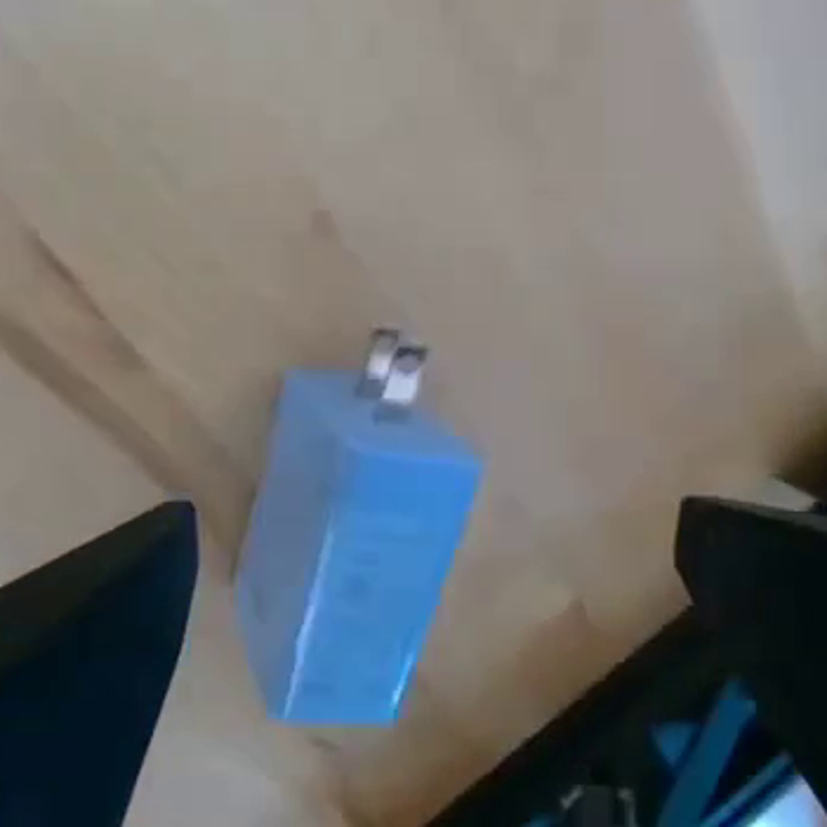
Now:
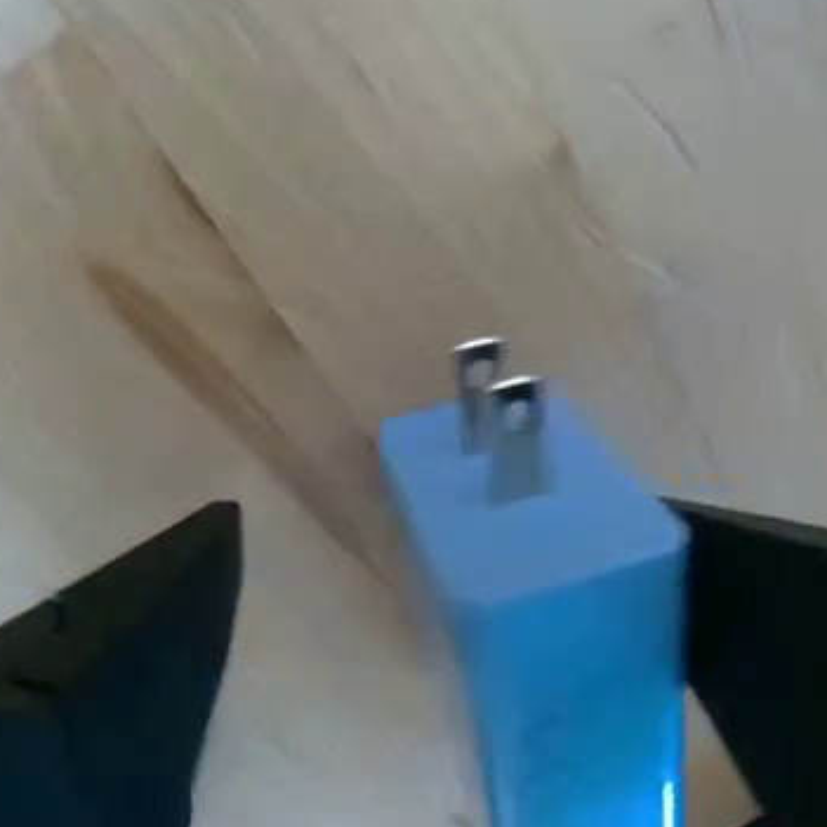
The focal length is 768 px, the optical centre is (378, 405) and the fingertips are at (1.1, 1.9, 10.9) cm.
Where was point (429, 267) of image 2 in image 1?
[239, 298]
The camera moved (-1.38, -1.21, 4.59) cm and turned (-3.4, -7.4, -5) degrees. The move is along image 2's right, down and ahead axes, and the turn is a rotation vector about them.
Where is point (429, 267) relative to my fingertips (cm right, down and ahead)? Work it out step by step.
Match in image 1: (239, 298)
Lens distortion: small
Without the rotation = (239, 298) rotated by (3.4, 7.4, 5) degrees = (350, 246)
Shift in x = 350 − 429 = -79 px
Pixels from centre = 350 − 378 = -28 px
Depth = (focal length × move right − pixels from centre × move ahead) ÷ shift = (768 × (-1.38) − (-28) × 4.59) ÷ (-79) = (-1059.84 − (-128.52)) ÷ (-79) = -931.32 ÷ (-79) = 11.8 cm
Right of the camera = (x − centre x) × depth ÷ focal length = (429 − 378) × 11.8 ÷ 768 = 0.8 cm
Down from the camera = (y − centre y) × depth ÷ focal length = (267 − 405) × 11.8 ÷ 768 = -2.1 cm
From the fingertips = (right, down, depth) − fingertips = (0.8, -2.1, 11.8) − (1.1, 1.9, 10.9) = (-0.3, -4.0, 0.9) cm
Between the fingers? no
